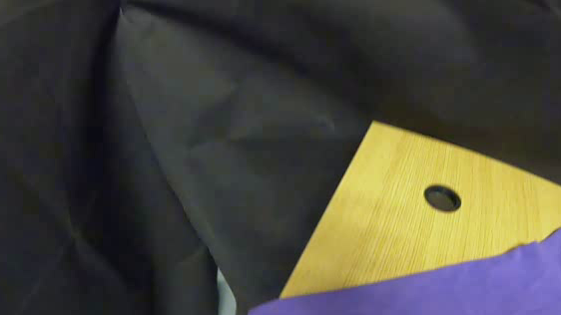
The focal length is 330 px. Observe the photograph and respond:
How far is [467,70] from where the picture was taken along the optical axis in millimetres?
365

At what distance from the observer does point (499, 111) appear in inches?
15.11

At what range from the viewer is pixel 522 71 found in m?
0.316

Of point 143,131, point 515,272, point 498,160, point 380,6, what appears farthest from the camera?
point 143,131

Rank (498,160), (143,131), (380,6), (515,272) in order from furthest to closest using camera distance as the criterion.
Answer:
(143,131), (498,160), (380,6), (515,272)

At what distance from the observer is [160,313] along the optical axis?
0.650m

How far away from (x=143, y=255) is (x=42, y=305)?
276 mm

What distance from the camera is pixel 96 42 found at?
40.9 cm

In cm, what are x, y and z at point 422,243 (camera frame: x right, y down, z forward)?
(17.0, 11.0, 34.0)

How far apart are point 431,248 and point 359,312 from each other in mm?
130

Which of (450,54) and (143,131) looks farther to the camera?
(143,131)

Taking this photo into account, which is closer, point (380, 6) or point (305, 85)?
point (380, 6)

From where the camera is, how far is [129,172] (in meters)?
0.552

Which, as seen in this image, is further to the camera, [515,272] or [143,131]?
[143,131]

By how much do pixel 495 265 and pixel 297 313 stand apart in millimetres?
248

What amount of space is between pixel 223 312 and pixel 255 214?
0.471 meters

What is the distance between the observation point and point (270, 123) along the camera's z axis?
1.843 feet

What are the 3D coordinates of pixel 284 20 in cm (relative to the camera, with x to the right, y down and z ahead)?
(0.1, -22.6, 42.0)

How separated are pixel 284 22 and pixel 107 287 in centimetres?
59.6

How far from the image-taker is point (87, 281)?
1.490 ft

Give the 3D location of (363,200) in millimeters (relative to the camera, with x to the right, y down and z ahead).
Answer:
(108, 62, 400)

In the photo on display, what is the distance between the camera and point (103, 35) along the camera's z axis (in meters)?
0.416

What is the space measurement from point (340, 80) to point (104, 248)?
0.520 metres
